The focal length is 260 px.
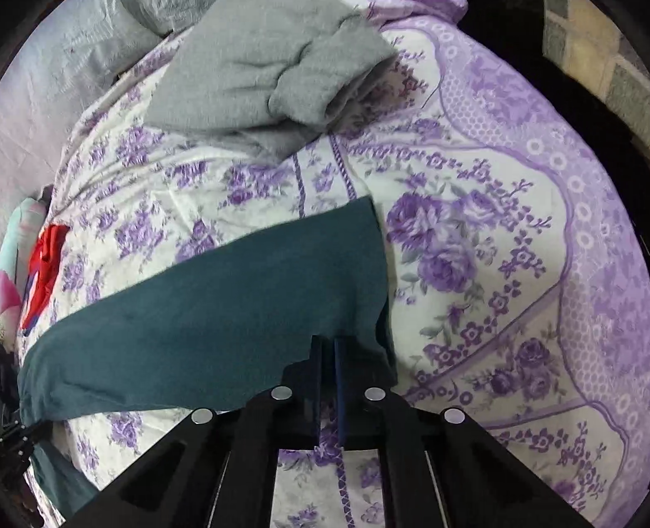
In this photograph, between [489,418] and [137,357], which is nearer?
[489,418]

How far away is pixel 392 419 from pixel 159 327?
16.0 centimetres

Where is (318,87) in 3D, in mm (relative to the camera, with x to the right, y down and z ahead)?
(-5, -120, 145)

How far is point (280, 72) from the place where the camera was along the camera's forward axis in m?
0.151

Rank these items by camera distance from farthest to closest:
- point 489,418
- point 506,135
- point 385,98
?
point 385,98 → point 506,135 → point 489,418

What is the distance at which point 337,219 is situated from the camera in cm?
15.4

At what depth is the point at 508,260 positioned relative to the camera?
0.122 meters

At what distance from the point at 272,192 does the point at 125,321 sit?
0.524 feet

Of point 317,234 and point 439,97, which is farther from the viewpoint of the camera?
point 439,97

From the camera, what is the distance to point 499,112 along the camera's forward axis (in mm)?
139

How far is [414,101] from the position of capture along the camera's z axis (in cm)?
19.4

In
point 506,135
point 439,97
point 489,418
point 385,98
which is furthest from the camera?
point 385,98

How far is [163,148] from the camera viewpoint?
0.800 ft

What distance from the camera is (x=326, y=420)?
0.349 feet

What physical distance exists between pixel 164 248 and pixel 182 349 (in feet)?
0.314

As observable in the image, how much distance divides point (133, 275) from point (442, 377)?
248mm

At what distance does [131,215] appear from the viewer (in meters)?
0.224

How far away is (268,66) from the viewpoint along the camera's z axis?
155mm

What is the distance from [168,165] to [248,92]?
0.441 feet

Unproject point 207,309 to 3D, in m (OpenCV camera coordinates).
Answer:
(-0.073, 0.027, 0.145)

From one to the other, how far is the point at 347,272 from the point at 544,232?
0.424 feet

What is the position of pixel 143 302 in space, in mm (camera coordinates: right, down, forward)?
(-143, 28, 164)

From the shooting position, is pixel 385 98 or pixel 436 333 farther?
pixel 385 98
